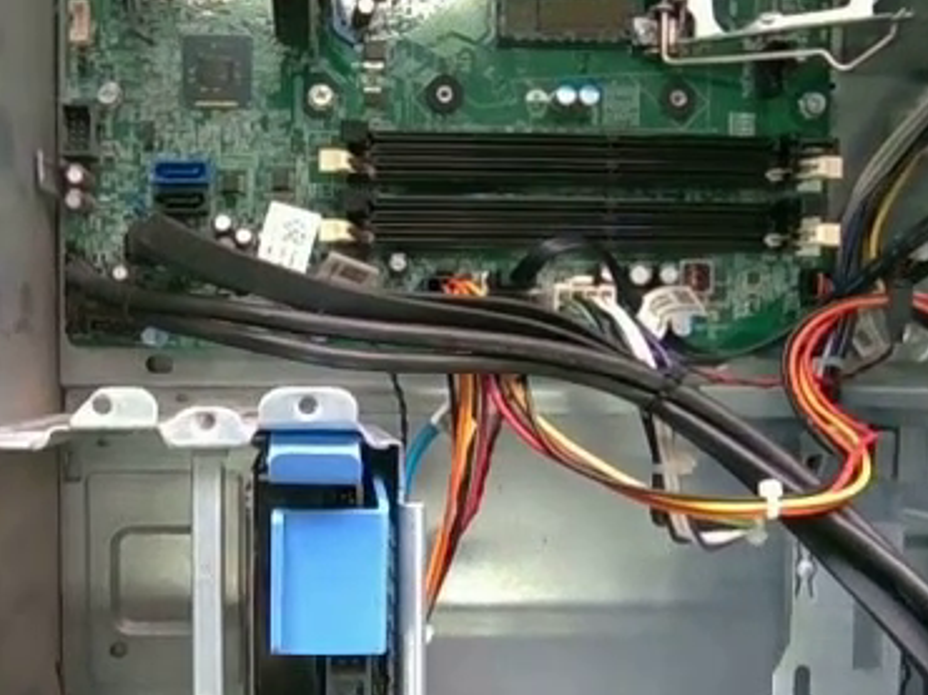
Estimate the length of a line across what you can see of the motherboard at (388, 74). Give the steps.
Physical size ~ 24.3 cm
Edges: (60, 70), (827, 81)
Size in pixels = sqrt((827 - 60)**2 + (81 - 70)**2) = 767 px
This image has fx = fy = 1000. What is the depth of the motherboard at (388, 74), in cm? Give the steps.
Depth = focal length * physical size / size in pixels = 1000 * 24.3 / 767 = 31.7 cm
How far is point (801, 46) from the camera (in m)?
0.307
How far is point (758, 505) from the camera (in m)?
0.235
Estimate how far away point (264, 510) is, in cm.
18.0
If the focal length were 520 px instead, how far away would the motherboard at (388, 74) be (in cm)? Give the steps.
Depth = focal length * physical size / size in pixels = 520 * 24.3 / 767 = 16.5 cm
